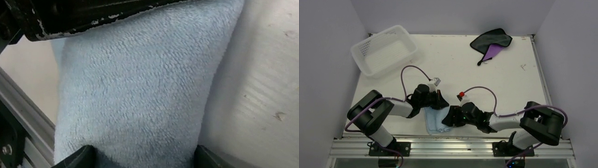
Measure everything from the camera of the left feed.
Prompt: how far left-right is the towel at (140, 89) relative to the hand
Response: left by 0.1 centimetres

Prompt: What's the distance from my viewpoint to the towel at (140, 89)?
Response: 12.1 centimetres

